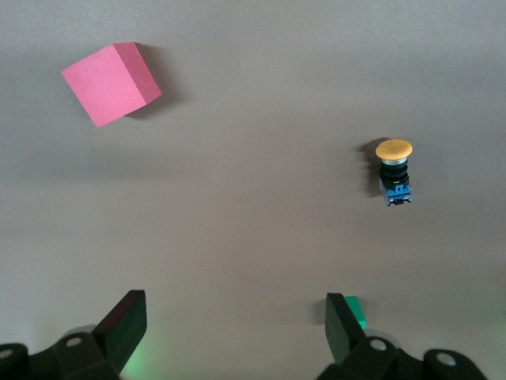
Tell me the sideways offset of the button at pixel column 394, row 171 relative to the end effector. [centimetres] Right: 17.3 cm.
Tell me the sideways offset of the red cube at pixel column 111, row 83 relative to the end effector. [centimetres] Left: 12.5 cm.
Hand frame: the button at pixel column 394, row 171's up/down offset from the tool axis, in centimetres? Up: 7.1 cm.
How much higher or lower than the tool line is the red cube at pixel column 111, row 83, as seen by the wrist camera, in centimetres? Up: 15.4 cm.
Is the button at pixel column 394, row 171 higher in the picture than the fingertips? Yes.
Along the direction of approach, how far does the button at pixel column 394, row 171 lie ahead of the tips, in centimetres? 20.0 cm.
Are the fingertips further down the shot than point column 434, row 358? No.
